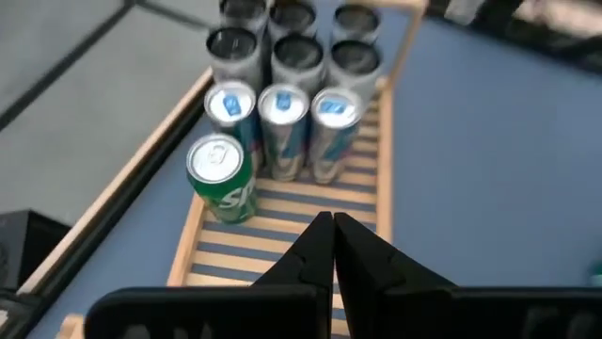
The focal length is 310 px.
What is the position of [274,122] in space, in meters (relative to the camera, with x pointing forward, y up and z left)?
(0.306, 0.049, 0.030)

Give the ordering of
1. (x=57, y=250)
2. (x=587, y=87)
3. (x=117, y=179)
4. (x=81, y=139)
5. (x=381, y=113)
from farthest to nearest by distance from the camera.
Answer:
1. (x=81, y=139)
2. (x=587, y=87)
3. (x=381, y=113)
4. (x=117, y=179)
5. (x=57, y=250)

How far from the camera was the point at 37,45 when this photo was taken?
1655mm

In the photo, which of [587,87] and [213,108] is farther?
[587,87]

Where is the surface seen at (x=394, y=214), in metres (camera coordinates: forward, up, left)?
(0.413, -0.057, -0.123)

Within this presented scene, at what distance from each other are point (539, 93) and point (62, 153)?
1.739 meters

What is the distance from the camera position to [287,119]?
0.308 meters

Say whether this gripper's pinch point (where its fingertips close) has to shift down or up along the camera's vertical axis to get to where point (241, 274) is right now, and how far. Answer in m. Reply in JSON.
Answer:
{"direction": "down", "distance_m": 0.105}

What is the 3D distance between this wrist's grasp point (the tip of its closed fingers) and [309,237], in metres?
0.028

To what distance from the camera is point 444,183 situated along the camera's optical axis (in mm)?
437

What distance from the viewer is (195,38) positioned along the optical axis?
5.653 feet

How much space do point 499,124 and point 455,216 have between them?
0.619 ft

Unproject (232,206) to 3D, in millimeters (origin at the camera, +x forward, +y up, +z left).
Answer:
(329, -38, 77)

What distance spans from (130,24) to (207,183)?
6.329 feet

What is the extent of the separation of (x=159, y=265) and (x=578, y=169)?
2.001 ft

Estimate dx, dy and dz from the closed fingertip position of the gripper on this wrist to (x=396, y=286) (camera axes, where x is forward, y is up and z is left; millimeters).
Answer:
(-52, -3, -7)

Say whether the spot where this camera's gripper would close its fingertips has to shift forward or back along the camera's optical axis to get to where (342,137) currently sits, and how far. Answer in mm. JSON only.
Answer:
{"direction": "forward", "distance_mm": 213}

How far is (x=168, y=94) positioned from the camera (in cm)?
154.0

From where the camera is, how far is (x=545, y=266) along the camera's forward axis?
0.390 metres

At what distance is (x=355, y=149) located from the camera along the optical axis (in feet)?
1.481

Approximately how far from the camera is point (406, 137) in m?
0.469

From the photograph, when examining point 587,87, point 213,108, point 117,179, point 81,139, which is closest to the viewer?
point 213,108

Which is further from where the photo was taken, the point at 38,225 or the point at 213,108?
the point at 38,225

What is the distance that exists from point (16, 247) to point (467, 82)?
946 millimetres

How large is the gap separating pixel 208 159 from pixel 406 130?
31.4cm

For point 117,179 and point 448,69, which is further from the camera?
point 448,69

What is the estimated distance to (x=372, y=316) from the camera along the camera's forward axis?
0.063 metres
